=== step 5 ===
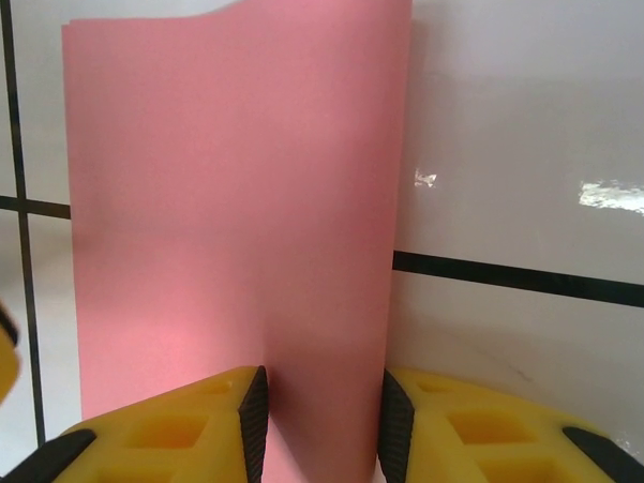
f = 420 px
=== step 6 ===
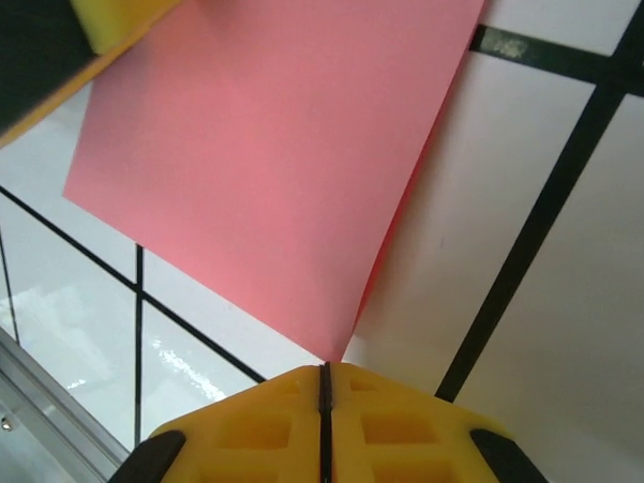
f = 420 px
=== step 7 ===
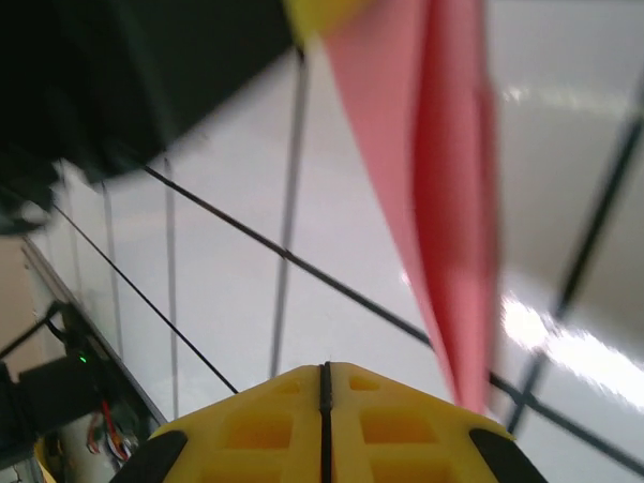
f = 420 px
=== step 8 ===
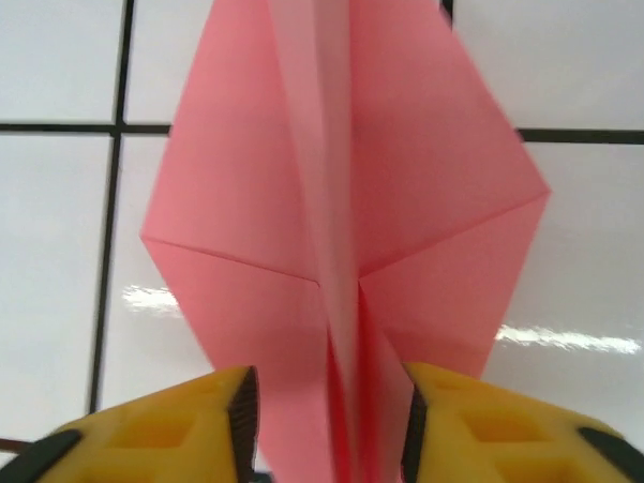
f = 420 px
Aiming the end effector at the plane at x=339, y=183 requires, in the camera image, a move up.
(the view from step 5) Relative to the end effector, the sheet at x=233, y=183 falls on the left.
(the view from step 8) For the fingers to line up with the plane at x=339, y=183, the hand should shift 0.4 centimeters to the right.
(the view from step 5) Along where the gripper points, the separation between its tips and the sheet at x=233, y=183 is 1.9 centimeters.
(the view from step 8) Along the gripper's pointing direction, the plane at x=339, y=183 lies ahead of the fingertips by 4.1 centimeters.
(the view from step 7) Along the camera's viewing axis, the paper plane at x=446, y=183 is 11.8 centimeters out.
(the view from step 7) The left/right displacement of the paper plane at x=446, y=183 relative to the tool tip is 3.4 centimeters to the right.
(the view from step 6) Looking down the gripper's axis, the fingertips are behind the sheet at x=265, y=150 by 2.4 centimeters.
